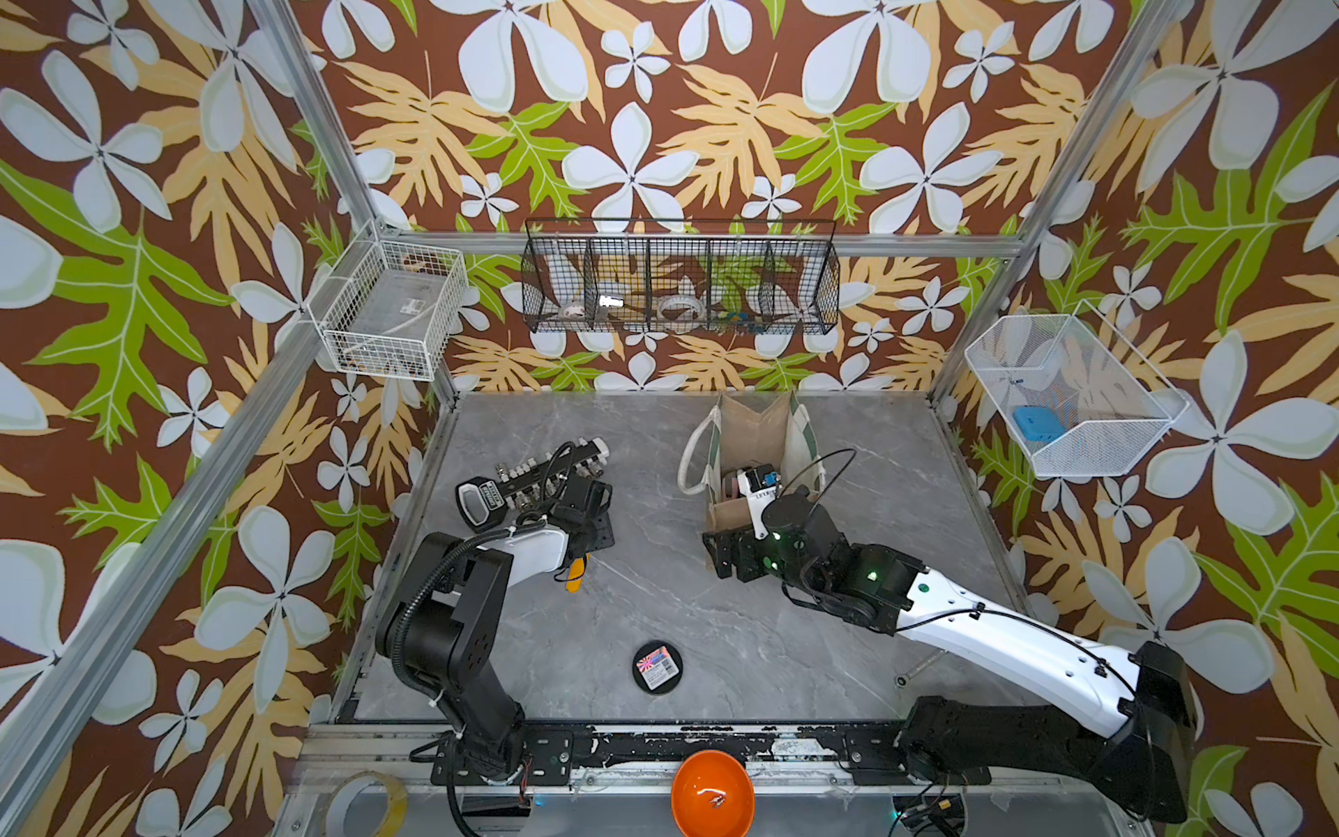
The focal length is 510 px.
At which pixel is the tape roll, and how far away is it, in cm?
(395, 815), 67.6 cm
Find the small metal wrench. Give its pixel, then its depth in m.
(901, 681), 0.822 m
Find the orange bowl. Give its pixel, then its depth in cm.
(713, 793), 71.8 cm
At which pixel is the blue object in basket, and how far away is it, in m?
(1038, 424), 0.823 m
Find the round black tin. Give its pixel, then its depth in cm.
(657, 667), 82.0 cm
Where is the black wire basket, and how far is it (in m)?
(613, 275), 1.004 m
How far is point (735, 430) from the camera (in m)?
0.925
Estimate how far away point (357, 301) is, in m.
0.847
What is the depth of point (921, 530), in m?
1.009
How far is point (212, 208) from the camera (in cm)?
60.8
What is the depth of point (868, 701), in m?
0.811
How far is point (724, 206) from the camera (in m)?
0.905
